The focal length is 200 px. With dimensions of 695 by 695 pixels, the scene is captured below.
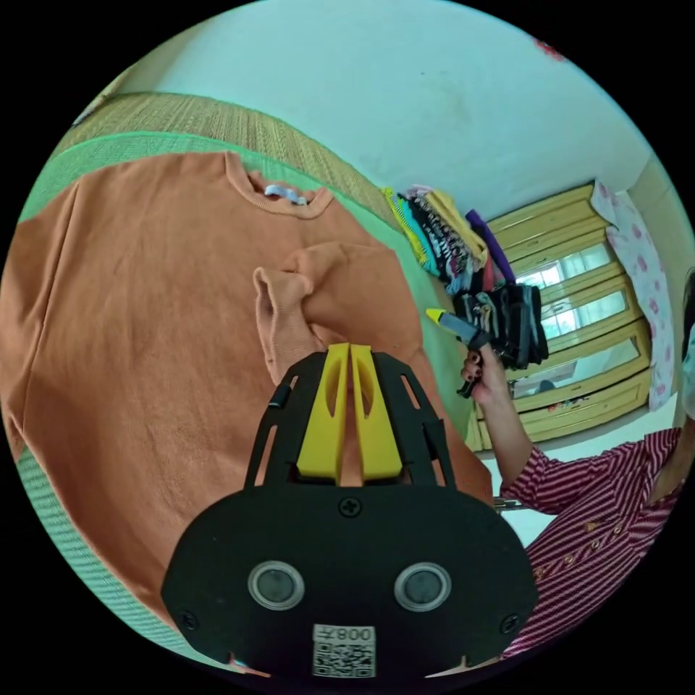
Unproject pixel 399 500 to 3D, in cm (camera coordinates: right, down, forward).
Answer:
(1.4, 4.1, 4.8)

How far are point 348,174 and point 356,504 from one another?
647mm

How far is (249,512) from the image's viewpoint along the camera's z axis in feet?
0.142

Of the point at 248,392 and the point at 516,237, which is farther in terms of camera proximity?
the point at 516,237

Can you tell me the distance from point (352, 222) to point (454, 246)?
1.415ft

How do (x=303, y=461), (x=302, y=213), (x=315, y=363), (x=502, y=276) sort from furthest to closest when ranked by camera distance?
(x=502, y=276) → (x=302, y=213) → (x=315, y=363) → (x=303, y=461)

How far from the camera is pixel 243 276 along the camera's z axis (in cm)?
15.3

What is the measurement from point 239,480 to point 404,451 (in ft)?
0.379

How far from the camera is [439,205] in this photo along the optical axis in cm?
51.5

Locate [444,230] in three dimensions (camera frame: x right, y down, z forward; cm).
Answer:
(31.1, -40.6, 55.3)

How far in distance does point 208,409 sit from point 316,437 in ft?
0.295

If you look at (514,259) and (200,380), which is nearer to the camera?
(200,380)

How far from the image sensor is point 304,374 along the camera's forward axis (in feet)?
0.328

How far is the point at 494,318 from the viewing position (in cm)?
74.6

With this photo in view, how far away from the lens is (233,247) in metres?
0.150

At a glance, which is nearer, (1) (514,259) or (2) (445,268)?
(2) (445,268)

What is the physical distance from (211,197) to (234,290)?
113mm

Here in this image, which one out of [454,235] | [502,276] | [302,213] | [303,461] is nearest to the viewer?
[303,461]

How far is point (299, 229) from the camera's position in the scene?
0.213 m

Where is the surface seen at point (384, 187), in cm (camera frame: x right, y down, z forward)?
(13.1, -61.6, 59.4)

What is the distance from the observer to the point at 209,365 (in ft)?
0.394

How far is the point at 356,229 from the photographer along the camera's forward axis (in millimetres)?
309
